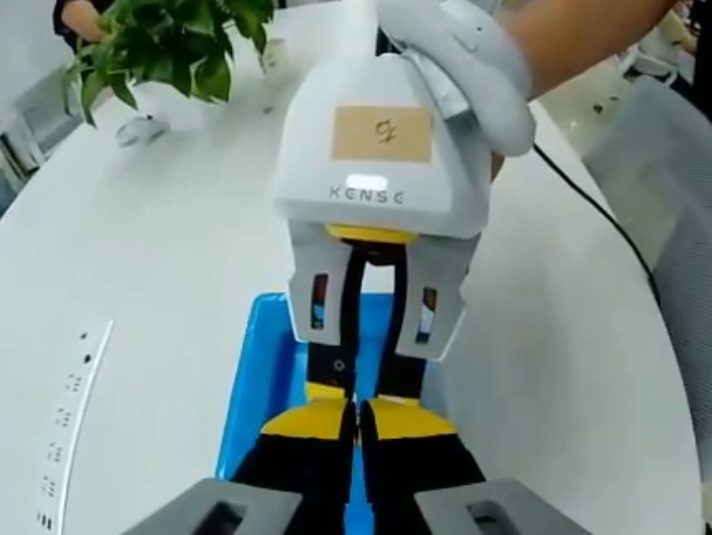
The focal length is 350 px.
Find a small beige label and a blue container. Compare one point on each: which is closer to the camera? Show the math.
Small beige label: pixel (369, 132), depth: about 8.8 cm
Blue container: pixel (273, 364), depth: about 26.0 cm
Comparison: 8.8 < 26.0
Closer: small beige label
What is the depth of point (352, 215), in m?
0.09
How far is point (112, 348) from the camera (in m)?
0.29
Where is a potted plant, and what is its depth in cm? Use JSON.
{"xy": [170, 22], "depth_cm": 36.0}
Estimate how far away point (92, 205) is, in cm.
46.9
